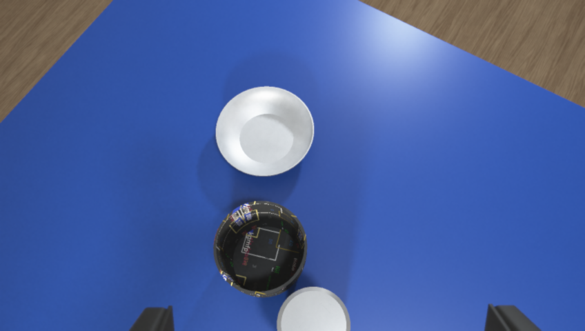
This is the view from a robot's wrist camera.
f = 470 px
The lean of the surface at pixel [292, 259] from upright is 90°.
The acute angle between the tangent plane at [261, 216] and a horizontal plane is 85°.
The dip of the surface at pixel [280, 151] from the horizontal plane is 0°.
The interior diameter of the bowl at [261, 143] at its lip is 0.120 m.
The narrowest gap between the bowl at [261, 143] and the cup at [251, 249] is 0.049 m.
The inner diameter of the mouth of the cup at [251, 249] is 0.091 m.
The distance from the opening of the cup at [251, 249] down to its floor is 0.080 m.
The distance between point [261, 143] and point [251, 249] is 0.138 m.
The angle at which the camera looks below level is 69°.
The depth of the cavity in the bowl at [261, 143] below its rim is 0.025 m.
